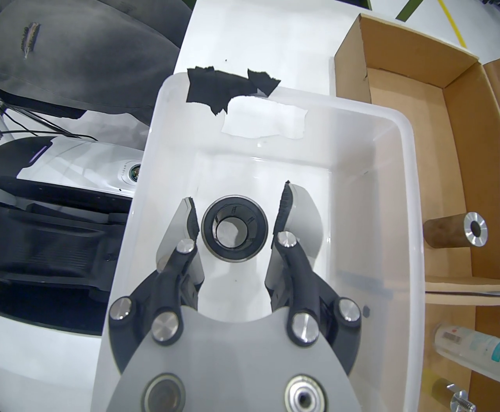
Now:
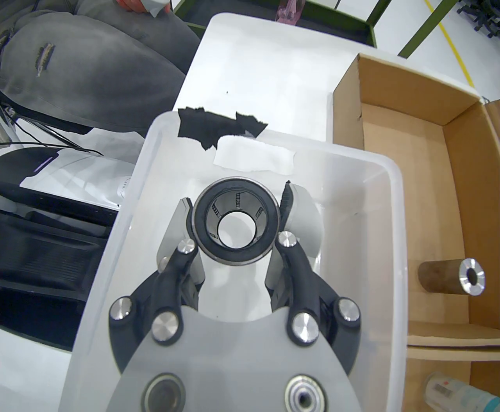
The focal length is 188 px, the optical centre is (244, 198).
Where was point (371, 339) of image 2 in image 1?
[387, 287]
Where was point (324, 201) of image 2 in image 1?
[331, 166]
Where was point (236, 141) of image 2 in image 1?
[247, 103]
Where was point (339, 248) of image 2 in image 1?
[349, 208]
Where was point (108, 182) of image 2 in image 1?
[107, 167]
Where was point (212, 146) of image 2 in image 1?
[222, 110]
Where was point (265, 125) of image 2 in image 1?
[278, 81]
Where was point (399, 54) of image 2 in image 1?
[397, 18]
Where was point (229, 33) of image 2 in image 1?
out of view
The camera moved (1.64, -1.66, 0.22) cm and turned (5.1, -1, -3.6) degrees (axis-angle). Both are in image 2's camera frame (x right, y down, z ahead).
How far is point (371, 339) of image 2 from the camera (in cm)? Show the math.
Match in image 1: (387, 287)
Lens distortion: too large to triangulate
Estimated depth ≈ 12.4 cm
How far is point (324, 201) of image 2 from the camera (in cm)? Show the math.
Match in image 1: (331, 166)
Lens distortion: small
Corrected for the turn = (331, 166) rotated by (-5.1, 1, 3.6) degrees = (335, 188)
Disparity in y = 188 − 201 = -13 px
Pixels from centre = 188 − 198 = -10 px
Depth = (focal length × move down − pixels from centre × move ahead) / disparity = (188 × (-1.66) − (-10) × 0.22) / (-13) = (-312.08 − (-2.2)) / (-13) = -309.88 / (-13) = 23.8 cm
